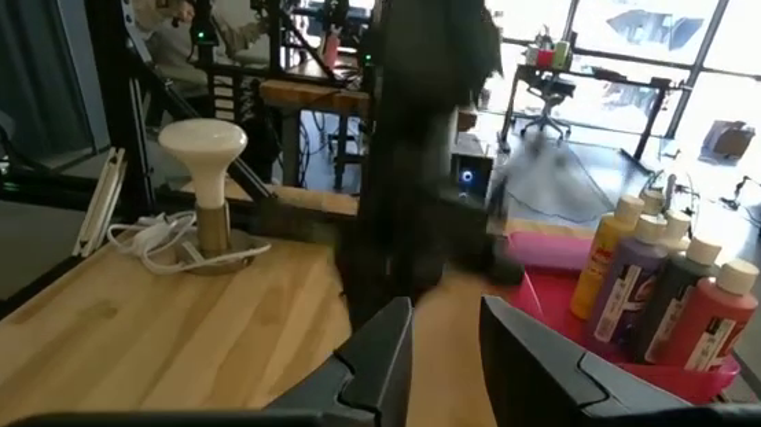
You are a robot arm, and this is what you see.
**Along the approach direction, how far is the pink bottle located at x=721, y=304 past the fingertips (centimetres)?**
25.3 centimetres

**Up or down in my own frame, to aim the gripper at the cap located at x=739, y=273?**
down

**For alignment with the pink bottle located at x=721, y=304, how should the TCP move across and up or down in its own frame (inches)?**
right by 10.4 inches / down by 5.2 inches

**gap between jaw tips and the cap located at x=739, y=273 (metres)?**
0.390 metres

